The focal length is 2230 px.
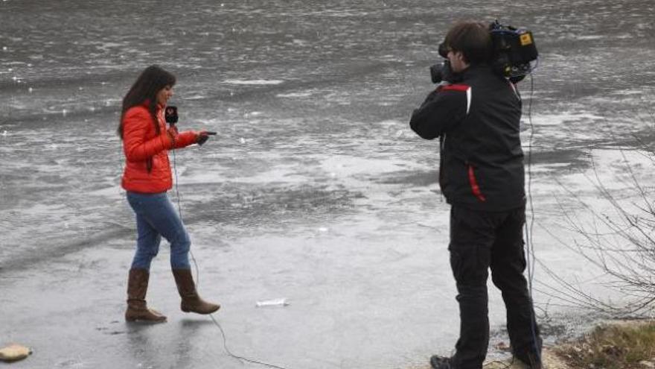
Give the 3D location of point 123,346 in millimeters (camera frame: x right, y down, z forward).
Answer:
(-1213, 959, 13223)

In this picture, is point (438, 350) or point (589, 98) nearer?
point (438, 350)

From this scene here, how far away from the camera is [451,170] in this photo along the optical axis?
11.2 meters

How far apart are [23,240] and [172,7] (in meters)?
26.8

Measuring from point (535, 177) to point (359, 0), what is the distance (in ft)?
83.6

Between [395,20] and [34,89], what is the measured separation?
1240cm

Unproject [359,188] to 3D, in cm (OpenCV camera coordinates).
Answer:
(30, 3, 2036)

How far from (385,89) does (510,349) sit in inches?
664

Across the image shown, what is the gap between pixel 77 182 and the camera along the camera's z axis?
68.4 ft

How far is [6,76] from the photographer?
3122 cm

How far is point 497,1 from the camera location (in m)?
45.2

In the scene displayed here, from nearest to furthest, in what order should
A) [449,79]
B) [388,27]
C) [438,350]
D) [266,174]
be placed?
[449,79]
[438,350]
[266,174]
[388,27]

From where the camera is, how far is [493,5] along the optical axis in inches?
1724

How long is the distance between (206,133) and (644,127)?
1185cm

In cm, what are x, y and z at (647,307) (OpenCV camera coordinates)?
(206, 79, 1436)

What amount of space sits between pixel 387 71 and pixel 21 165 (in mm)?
10527

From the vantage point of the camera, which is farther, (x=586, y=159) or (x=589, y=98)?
(x=589, y=98)

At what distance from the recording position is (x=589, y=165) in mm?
21641

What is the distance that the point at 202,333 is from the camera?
44.7ft

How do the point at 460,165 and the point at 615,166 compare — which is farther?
the point at 615,166

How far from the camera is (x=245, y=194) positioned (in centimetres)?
2006

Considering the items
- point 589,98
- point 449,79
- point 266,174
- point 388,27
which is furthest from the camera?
point 388,27

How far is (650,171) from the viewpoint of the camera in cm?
2088
